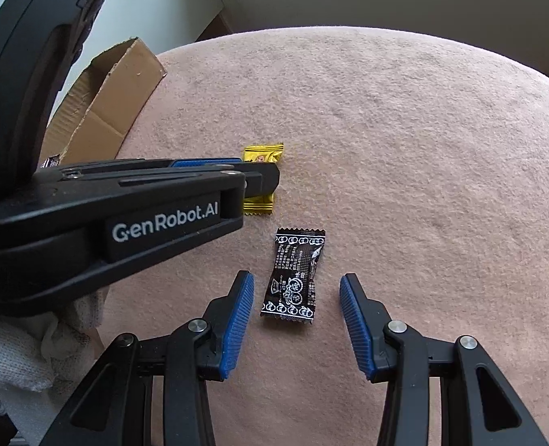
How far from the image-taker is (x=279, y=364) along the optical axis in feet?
0.473

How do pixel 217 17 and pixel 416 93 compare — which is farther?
pixel 217 17

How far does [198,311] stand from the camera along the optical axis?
172 millimetres

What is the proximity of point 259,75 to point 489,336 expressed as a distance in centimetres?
29.7

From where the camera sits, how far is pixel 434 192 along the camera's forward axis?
0.467ft

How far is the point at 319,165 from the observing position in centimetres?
17.4

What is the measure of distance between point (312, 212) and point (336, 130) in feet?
0.224

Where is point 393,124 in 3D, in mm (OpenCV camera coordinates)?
(90, -75, 164)

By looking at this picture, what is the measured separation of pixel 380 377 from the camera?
2.40 inches

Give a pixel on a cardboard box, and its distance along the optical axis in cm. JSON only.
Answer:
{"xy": [107, 98], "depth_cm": 19.8}

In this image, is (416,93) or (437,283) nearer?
(437,283)

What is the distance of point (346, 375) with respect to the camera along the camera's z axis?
130 mm

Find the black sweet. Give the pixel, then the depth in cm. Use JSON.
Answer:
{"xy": [295, 275], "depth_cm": 14.3}

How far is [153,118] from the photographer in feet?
0.839

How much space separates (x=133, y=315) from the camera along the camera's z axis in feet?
0.620

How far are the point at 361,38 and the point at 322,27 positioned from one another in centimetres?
5.1

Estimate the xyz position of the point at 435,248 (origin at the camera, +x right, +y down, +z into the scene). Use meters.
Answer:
(0.102, 0.017, 0.134)

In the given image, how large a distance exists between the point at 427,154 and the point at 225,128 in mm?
170

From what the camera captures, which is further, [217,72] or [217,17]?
[217,17]
